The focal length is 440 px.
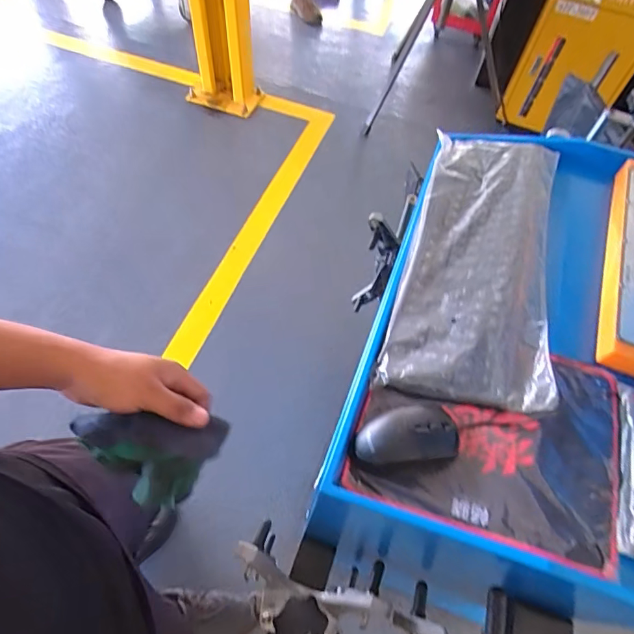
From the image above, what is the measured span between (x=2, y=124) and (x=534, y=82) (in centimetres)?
249.7

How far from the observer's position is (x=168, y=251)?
1.842 metres

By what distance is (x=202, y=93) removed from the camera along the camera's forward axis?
221.6 cm

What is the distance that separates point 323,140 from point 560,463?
2.013m

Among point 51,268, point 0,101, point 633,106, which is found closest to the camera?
point 633,106

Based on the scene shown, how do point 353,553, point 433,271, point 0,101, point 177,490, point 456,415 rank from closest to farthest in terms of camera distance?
point 177,490 → point 456,415 → point 433,271 → point 353,553 → point 0,101

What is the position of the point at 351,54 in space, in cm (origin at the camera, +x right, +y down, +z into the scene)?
(19.6, -150.9, 254.5)

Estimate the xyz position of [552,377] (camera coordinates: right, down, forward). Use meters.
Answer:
(0.248, 0.064, 0.466)

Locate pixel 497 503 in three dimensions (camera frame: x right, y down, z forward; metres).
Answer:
(0.174, 0.179, 0.426)

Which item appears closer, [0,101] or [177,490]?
[177,490]

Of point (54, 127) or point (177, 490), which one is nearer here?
point (177, 490)

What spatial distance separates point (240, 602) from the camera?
3.734 ft

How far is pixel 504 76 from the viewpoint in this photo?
235.0 centimetres

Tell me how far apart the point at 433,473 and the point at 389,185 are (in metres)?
1.750

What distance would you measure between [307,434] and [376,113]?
1577 mm

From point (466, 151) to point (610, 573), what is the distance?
567mm

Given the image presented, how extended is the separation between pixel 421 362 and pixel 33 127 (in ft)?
7.873

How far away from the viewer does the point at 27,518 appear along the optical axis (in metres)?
0.344

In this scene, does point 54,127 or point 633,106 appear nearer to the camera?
point 633,106

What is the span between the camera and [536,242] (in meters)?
0.580

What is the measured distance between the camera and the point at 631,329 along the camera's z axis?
48.8 centimetres

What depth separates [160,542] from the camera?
3.870 ft

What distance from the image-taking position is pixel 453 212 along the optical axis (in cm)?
62.6
